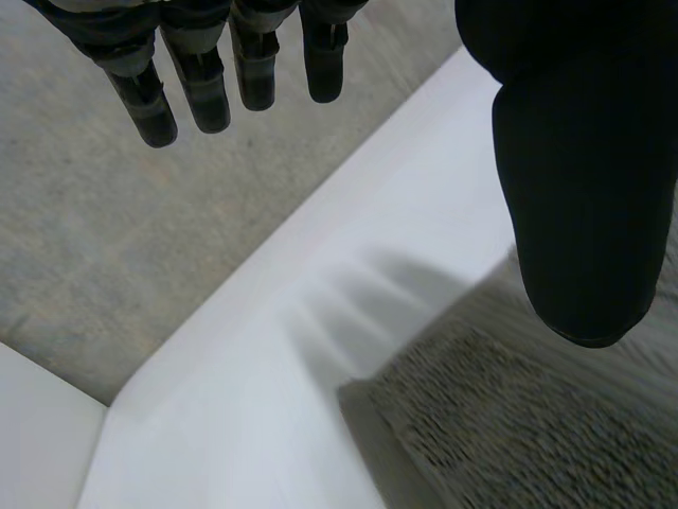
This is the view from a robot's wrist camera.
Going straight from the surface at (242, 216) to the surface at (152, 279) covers 13.3 cm.
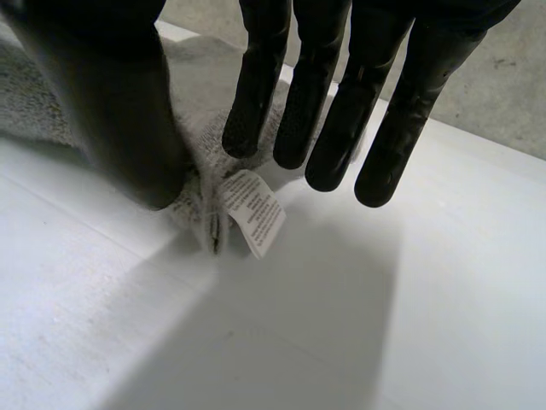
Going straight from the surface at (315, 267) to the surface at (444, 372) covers 6.6 cm.
